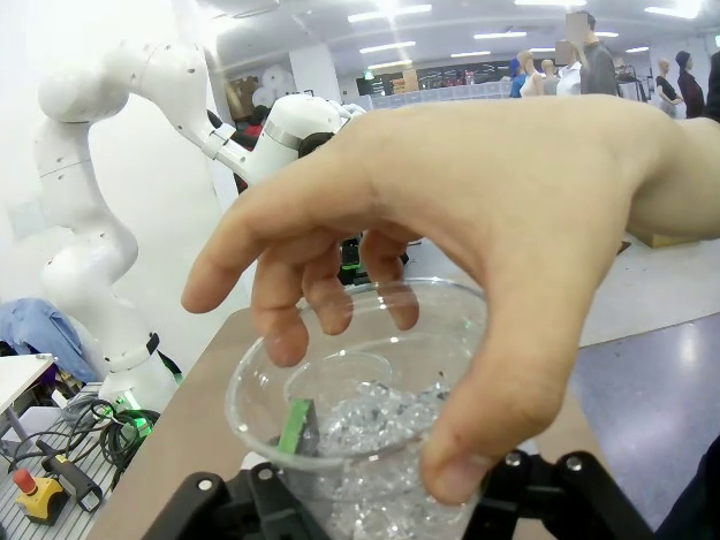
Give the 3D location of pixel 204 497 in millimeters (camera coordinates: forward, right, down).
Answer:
(90, -39, 57)

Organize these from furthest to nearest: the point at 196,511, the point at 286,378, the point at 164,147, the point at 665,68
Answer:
the point at 665,68, the point at 164,147, the point at 286,378, the point at 196,511

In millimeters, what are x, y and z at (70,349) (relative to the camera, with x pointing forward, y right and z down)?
(1938, -1621, 433)

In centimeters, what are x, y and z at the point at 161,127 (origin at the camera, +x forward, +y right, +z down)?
(156.0, -82.5, -60.6)

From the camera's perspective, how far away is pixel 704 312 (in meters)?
1.790

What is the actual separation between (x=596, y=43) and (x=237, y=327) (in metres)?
2.737

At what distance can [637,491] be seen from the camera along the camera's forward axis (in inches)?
41.41

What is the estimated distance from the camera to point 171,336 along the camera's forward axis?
1940 mm

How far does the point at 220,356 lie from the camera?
0.727 m

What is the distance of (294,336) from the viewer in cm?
16.2

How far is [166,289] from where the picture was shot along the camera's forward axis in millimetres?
1838

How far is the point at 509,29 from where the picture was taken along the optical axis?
163.85 inches

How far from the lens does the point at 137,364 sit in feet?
2.395

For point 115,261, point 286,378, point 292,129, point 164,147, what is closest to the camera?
point 286,378

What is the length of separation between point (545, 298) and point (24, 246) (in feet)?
8.681

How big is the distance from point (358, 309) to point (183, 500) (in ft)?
0.321

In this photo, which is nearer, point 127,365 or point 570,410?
point 570,410

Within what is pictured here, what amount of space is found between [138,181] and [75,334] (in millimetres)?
1078

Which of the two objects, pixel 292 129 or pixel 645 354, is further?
pixel 645 354

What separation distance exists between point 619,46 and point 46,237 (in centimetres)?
608.6

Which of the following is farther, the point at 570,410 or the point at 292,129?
the point at 292,129

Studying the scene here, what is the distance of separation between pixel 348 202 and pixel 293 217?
2.1cm

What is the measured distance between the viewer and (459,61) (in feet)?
14.258
